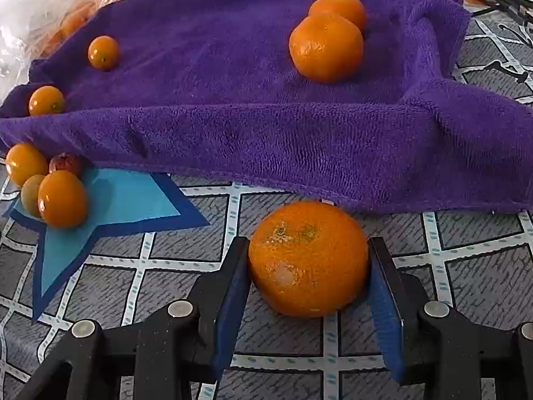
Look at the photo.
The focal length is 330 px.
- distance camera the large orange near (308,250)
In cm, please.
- Roughly 10 cm.
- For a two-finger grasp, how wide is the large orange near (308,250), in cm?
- Roughly 4 cm.
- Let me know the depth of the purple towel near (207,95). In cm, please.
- Roughly 20 cm.
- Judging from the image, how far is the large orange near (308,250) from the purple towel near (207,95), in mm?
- Roughly 139 mm.
